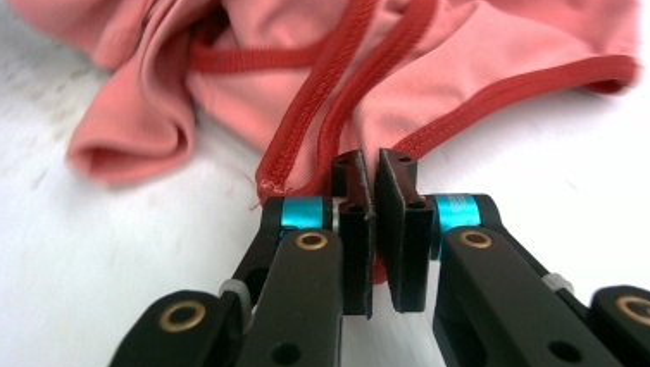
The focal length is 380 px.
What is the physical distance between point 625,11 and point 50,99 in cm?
24.8

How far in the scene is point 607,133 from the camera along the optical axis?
0.14 metres

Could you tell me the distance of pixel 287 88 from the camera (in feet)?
0.45

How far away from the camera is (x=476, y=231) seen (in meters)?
0.07

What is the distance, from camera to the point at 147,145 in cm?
12.7

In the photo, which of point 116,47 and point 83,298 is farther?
point 116,47

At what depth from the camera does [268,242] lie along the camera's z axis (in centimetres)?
7.9

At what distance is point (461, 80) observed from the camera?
0.12 metres

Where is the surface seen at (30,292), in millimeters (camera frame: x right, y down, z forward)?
(-90, 33, 116)

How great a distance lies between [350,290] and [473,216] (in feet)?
0.10

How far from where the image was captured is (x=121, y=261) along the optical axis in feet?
0.40

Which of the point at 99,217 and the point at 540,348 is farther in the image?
the point at 99,217

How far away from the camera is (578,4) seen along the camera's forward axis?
157 millimetres

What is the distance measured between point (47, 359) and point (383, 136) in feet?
0.37

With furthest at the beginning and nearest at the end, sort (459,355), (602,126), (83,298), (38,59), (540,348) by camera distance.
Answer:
(38,59)
(602,126)
(83,298)
(459,355)
(540,348)

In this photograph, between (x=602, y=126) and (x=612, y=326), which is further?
(x=602, y=126)

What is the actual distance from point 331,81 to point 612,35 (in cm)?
12.2

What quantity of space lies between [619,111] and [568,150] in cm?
3.5

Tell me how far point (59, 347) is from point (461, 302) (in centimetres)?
11.0

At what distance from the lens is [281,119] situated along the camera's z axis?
0.12 meters

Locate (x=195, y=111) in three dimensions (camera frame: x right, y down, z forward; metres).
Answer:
(-0.052, -0.029, 0.151)

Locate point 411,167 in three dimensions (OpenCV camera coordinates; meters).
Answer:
(0.022, -0.004, 0.095)

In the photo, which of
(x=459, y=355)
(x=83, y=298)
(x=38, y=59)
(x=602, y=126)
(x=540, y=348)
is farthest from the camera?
(x=38, y=59)
